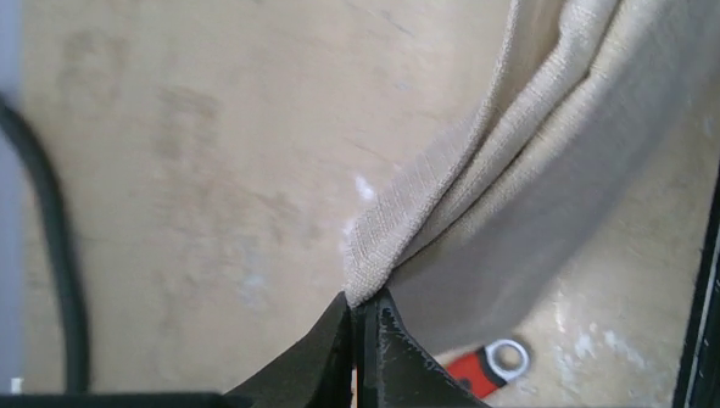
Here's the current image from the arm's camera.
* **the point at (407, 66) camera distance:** 407 mm.
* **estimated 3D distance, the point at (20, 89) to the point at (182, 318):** 332 mm.
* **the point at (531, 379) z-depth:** 383 mm.
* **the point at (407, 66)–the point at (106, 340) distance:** 446 mm.
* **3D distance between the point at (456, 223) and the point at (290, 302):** 346 mm.
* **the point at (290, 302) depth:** 476 mm.
